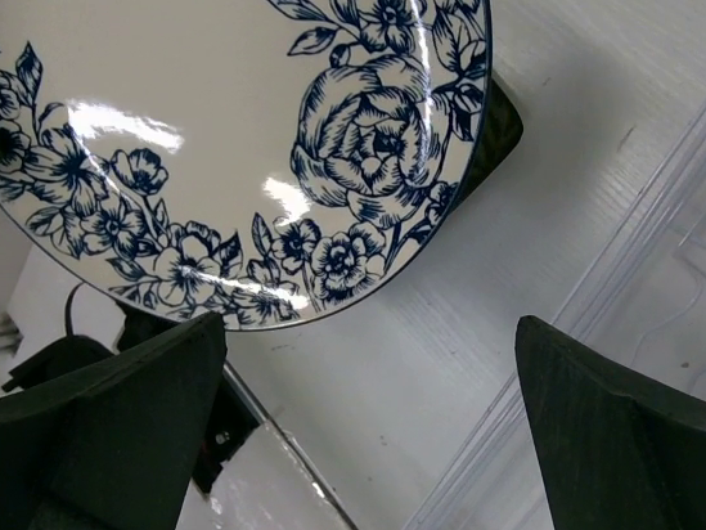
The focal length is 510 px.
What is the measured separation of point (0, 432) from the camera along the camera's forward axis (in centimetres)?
6.8

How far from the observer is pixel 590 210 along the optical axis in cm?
31.7

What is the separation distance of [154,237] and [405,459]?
28.8cm

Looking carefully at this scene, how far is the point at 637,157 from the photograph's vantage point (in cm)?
30.0

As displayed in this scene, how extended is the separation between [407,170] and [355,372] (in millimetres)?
277

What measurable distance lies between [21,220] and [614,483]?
23.8cm

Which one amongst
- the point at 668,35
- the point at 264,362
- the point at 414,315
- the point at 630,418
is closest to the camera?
the point at 630,418

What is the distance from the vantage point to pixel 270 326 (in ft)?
0.705

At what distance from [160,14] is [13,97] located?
7.1 centimetres

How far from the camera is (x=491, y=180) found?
0.352 metres

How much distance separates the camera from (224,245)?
0.217m

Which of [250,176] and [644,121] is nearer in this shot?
[250,176]

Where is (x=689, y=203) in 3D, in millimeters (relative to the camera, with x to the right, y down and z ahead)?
(202, -37, 287)

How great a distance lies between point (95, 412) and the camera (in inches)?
3.45

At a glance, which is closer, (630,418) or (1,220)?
(630,418)

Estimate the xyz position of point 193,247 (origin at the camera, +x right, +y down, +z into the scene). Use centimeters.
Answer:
(-6.7, -0.7, 22.0)

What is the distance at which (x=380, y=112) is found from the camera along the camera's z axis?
183 millimetres

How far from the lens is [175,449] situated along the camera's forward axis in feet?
0.389

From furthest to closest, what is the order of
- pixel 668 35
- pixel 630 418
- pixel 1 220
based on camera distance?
1. pixel 1 220
2. pixel 668 35
3. pixel 630 418

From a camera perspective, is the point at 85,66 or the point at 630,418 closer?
the point at 630,418

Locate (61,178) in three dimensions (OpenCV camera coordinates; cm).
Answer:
(-12.3, -3.7, 21.9)

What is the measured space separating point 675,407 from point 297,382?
41.4cm

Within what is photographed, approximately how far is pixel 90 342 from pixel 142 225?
0.924 ft
